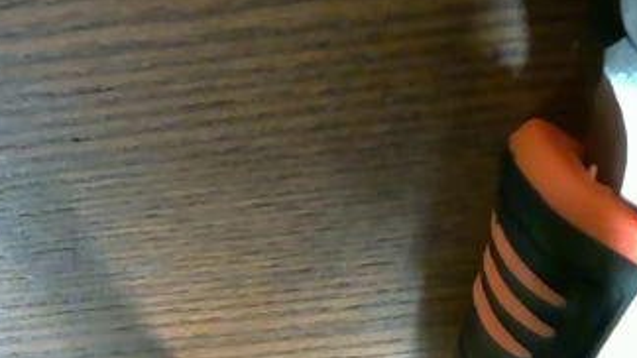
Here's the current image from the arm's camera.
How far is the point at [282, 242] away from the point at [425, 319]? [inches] 0.9 inches
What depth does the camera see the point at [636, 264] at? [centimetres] 6.1 centimetres
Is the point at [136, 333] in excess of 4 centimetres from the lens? yes
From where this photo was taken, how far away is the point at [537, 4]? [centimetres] 6.5 centimetres
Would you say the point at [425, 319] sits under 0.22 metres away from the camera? yes
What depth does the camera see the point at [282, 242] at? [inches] 3.3 inches
